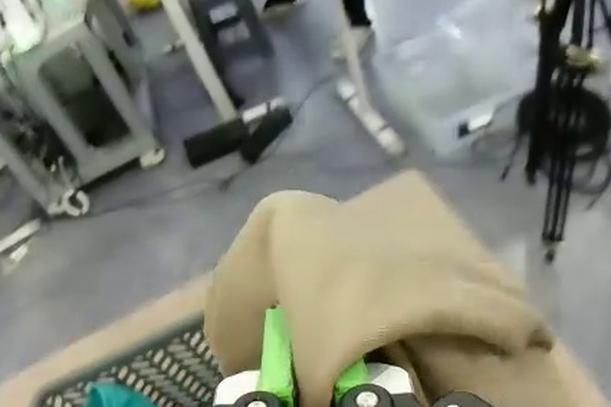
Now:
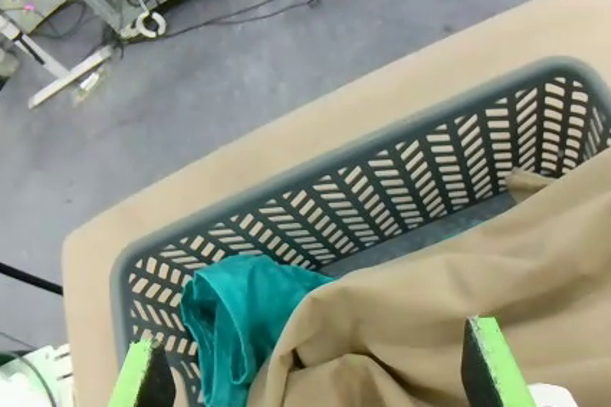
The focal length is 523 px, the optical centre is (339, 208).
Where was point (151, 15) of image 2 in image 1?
[76, 193]
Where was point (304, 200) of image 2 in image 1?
[163, 358]
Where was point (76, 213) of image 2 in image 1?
[4, 378]
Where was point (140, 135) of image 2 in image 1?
[63, 309]
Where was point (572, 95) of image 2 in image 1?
hidden
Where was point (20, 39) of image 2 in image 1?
out of view
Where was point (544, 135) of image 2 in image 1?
hidden
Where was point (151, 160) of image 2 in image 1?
[74, 333]
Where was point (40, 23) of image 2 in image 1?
out of view
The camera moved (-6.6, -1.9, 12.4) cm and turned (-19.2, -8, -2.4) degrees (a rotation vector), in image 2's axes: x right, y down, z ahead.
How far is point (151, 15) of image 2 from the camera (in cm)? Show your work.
Same point in image 1: (76, 193)
Lens distortion: too large to triangulate
Estimated depth: about 184.9 cm
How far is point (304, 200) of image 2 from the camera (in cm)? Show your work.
Same point in image 1: (163, 358)
Lens distortion: too large to triangulate
Estimated depth: about 30.1 cm
